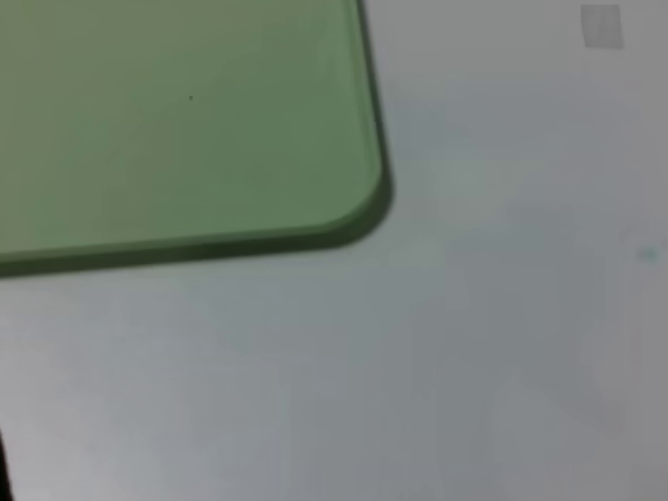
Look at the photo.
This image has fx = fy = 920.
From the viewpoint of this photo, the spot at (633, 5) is 19 in away.
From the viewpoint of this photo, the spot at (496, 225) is 17 in away.
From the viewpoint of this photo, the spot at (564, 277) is 16 in away.
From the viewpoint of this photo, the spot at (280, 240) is 17 in away.
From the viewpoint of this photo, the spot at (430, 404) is 15 in away.
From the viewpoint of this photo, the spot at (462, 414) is 15 in away.
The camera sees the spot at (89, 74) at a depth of 19 in.
